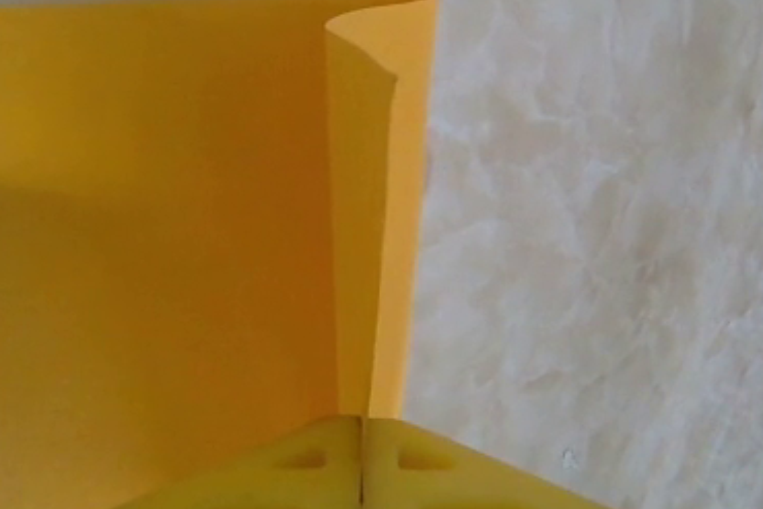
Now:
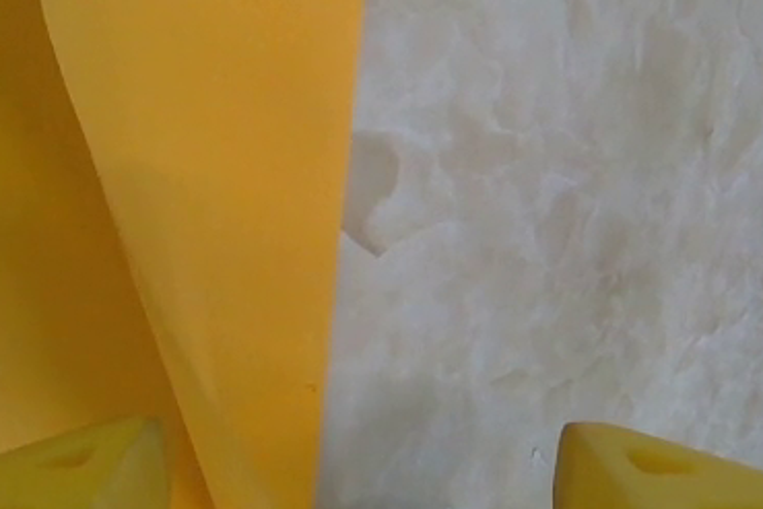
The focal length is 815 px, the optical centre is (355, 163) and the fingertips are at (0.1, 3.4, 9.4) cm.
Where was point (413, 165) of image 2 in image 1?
[450, 161]
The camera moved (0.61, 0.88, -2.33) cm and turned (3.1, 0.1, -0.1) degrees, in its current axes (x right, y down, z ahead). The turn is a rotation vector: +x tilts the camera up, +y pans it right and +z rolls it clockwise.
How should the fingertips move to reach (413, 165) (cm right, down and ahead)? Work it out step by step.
In image 1: (450, 161)
Lens distortion: small
Without the rotation = (450, 161) rotated by (-3.1, -0.1, 0.1) degrees = (449, 205)
Disparity in y = 205 - 165 = 40 px
Pixels from centre = 205 - 163 = 42 px
Depth = (focal length * move down - pixels from centre * move ahead) / disparity = (815 * 0.88 - 42 * (-2.33)) / 40 = (717.2 - (-97.86)) / 40 = 815.06 / 40 = 20.4 cm
Right of the camera = (x - centre x) * depth / focal length = (413 - 355) * 20.4 / 815 = 1.5 cm
Down from the camera = (y - centre y) * depth / focal length = (165 - 163) * 20.4 / 815 = 0.1 cm
From the fingertips = (right, down, depth) - fingertips = (1.5, 0.1, 20.4) - (0.1, 3.4, 9.4) = (1.4, -3.3, 11.0) cm
Between the fingers? no
